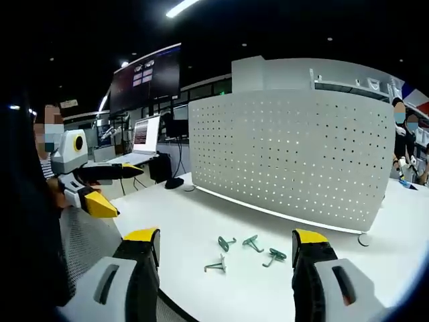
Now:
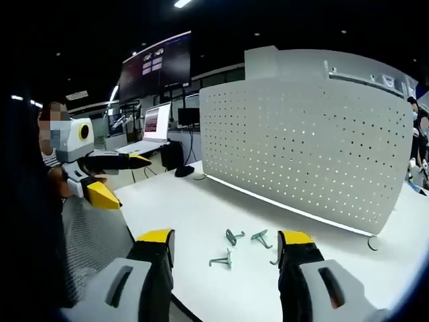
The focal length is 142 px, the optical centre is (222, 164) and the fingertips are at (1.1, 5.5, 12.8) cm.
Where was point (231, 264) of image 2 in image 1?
[226, 268]
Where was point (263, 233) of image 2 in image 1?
[253, 238]
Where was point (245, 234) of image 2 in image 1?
[237, 240]
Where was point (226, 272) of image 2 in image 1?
[222, 276]
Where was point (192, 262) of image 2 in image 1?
[187, 269]
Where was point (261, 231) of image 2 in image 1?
[251, 237]
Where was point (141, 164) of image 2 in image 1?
[134, 173]
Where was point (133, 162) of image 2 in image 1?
[126, 172]
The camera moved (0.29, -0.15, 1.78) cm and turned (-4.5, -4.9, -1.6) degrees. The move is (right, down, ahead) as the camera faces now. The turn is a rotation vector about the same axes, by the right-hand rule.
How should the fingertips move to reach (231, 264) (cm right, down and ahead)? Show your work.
Match in image 1: (226, 268)
Lens distortion: too large to triangulate
Depth ≈ 22.7 cm
Right of the camera ≈ 1.7 cm
Down from the camera ≈ 19.4 cm
Offset = (right, down, depth) − fingertips = (1.7, 19.4, 22.7) − (1.1, 5.5, 12.8) = (0.6, 13.9, 9.9) cm
If I closed now, would that point be between the fingertips? no
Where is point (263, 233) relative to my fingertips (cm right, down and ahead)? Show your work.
Match in image 1: (253, 238)
Lens distortion: too large to triangulate
Depth ≈ 28.7 cm
Right of the camera ≈ 9.2 cm
Down from the camera ≈ 15.6 cm
Offset = (right, down, depth) − fingertips = (9.2, 15.6, 28.7) − (1.1, 5.5, 12.8) = (8.1, 10.1, 15.9) cm
If I closed now, would that point be between the fingertips? no
